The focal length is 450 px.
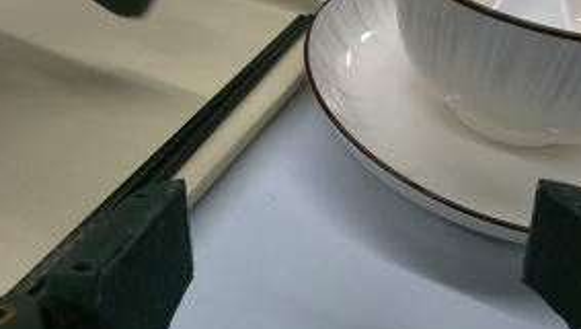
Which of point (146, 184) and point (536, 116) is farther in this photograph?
point (146, 184)

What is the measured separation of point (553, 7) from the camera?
171 mm

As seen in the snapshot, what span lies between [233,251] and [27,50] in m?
0.164

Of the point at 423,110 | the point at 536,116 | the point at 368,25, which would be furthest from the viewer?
the point at 368,25

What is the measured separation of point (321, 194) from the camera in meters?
0.165

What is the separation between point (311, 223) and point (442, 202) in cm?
4.8

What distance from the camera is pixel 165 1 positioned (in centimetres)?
26.4

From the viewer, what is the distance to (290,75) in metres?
0.211

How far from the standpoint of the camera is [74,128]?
191 millimetres

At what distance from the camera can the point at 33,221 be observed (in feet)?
0.521

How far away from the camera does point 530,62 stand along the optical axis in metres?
0.118

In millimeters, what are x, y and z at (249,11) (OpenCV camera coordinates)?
(-22, -85, 253)

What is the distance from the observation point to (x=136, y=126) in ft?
0.623

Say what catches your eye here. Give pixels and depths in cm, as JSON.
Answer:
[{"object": "plate", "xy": [378, 116], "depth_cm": 18.6}, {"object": "chopsticks", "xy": [198, 128], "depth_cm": 18.5}]

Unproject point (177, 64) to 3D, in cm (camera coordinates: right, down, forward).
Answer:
(-5.4, -4.8, 22.0)

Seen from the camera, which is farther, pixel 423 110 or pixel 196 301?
pixel 423 110

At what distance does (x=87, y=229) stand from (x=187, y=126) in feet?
0.181

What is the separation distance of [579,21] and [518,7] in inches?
1.41
